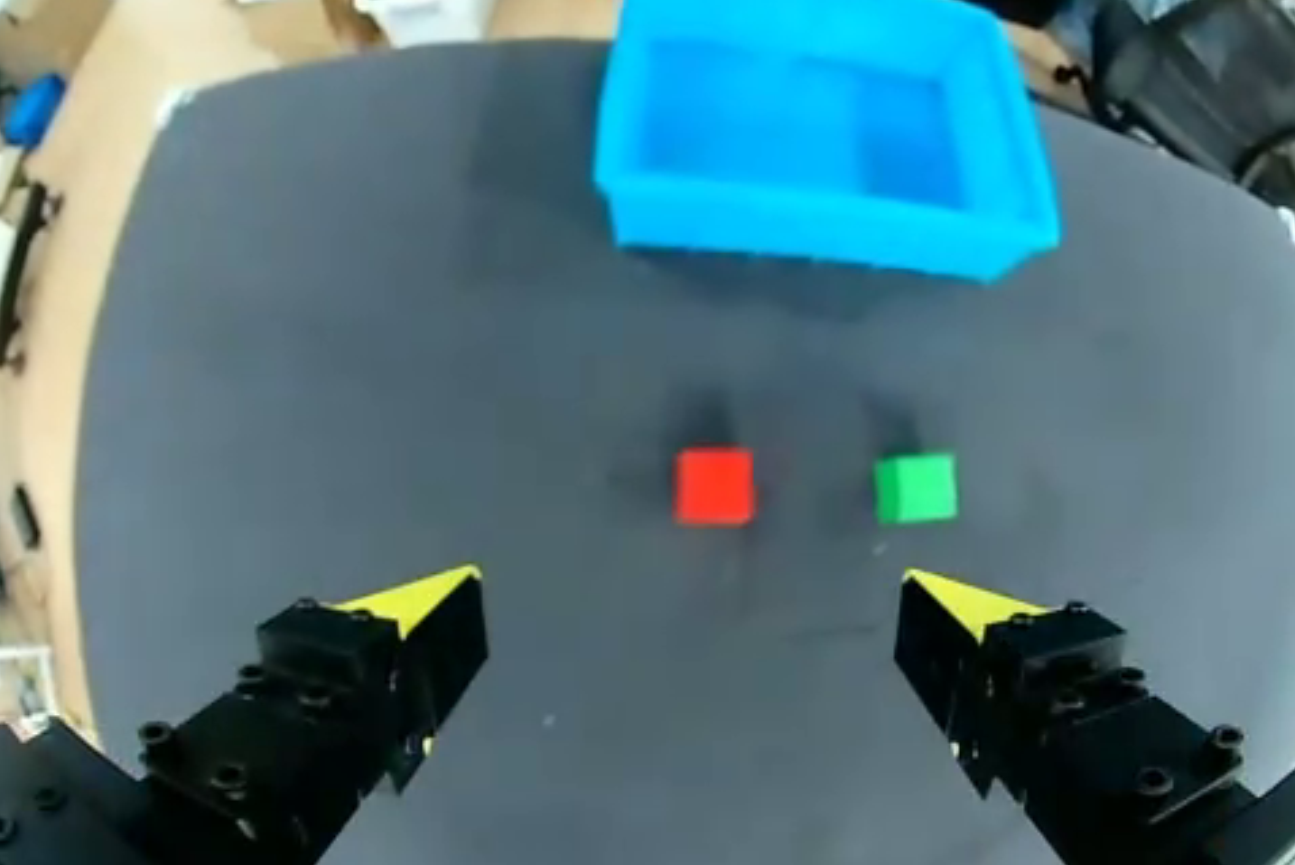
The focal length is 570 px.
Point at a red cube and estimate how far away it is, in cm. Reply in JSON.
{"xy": [716, 497], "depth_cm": 24.2}
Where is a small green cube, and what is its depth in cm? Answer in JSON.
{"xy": [917, 484], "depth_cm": 25.1}
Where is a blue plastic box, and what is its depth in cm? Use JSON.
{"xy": [795, 109], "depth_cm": 32.3}
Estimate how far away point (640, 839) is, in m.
0.228
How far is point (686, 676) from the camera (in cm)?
25.1
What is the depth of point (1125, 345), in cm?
31.1
